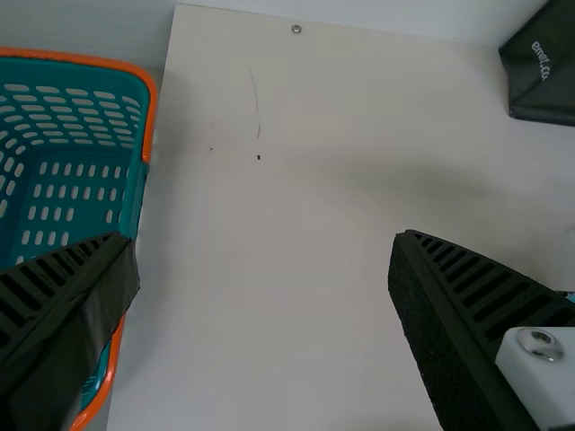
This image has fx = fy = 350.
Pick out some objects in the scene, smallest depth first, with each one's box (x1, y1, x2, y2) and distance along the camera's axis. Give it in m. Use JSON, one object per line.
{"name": "black fabric pouch", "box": [500, 0, 575, 126], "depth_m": 0.463}
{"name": "teal plastic basket", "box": [0, 55, 155, 409], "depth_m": 0.540}

